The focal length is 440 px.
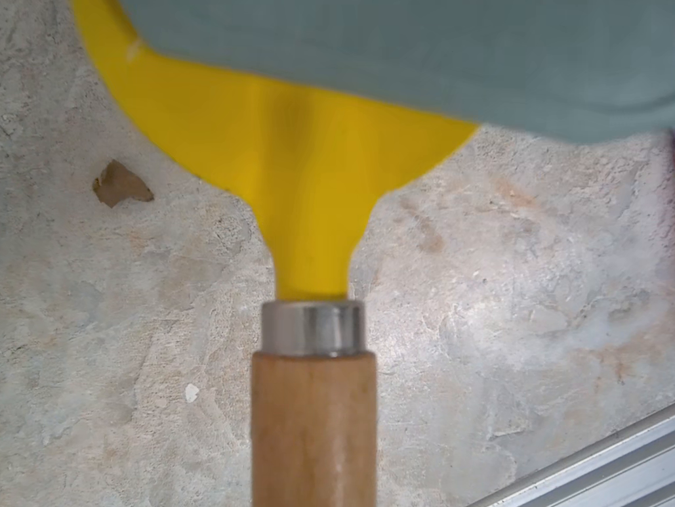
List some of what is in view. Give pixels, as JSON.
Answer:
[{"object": "hand trowel", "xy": [306, 173]}]

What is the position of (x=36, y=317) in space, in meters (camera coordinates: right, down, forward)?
(-0.140, 0.028, 0.196)

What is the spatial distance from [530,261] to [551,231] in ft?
0.05

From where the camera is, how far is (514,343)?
0.728 feet

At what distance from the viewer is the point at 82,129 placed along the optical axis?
0.19 m

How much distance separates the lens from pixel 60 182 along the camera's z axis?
19.0cm

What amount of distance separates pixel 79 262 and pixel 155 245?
35 millimetres

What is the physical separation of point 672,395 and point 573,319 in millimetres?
74

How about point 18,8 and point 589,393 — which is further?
point 589,393

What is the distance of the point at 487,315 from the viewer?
21.8cm

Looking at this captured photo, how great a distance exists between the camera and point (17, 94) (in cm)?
18.4

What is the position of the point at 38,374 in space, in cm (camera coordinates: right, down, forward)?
(-14.4, 5.4, 20.0)

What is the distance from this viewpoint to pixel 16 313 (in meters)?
0.20

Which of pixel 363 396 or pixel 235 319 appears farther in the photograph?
pixel 235 319

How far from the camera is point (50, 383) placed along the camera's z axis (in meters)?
0.20

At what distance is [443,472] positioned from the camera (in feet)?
0.75

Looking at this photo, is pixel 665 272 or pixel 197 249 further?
pixel 665 272

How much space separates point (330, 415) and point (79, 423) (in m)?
0.20
